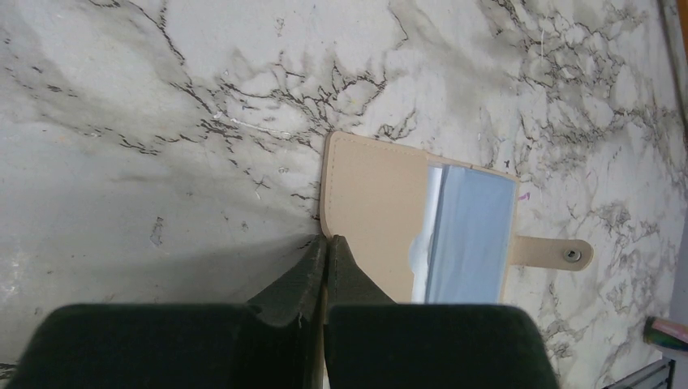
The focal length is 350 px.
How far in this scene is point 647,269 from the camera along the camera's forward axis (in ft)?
1.601

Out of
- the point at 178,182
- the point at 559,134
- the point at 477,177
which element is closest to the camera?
the point at 178,182

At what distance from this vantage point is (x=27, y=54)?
93 millimetres

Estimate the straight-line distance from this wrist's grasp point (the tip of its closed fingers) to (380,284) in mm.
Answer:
40

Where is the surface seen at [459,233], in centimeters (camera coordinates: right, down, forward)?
(6.6, 2.1, 20.7)

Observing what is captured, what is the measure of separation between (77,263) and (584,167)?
1.213 feet

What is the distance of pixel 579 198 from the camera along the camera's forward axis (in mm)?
319

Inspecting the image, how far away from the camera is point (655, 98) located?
42.7cm

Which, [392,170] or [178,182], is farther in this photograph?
[392,170]

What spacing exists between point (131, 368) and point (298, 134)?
12.0 cm

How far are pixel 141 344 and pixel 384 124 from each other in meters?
0.151

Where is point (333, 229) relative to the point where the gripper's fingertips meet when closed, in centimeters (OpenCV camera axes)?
(0.1, -0.5, 0.5)

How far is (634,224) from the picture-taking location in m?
0.426

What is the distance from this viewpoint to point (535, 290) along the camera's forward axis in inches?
11.24

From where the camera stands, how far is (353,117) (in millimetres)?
158

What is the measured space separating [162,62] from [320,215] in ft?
0.265

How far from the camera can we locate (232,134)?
12.7 cm

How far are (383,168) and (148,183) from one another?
9.9 cm

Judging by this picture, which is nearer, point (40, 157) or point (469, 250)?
point (40, 157)

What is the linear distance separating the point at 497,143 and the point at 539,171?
64 mm

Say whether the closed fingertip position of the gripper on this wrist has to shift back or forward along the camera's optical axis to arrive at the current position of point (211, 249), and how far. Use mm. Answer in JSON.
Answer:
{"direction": "back", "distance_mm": 22}

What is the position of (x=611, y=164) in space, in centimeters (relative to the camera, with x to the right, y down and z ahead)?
(27.3, -3.6, 35.9)

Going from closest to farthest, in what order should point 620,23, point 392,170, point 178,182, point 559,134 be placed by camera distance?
1. point 178,182
2. point 392,170
3. point 559,134
4. point 620,23

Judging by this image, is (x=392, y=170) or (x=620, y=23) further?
(x=620, y=23)

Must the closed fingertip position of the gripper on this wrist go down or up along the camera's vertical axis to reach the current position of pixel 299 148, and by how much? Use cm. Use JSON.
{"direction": "up", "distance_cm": 3.9}

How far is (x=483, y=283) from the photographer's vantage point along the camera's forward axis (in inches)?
8.91

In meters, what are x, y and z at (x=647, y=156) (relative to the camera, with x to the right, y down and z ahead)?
(0.375, -0.053, 0.433)
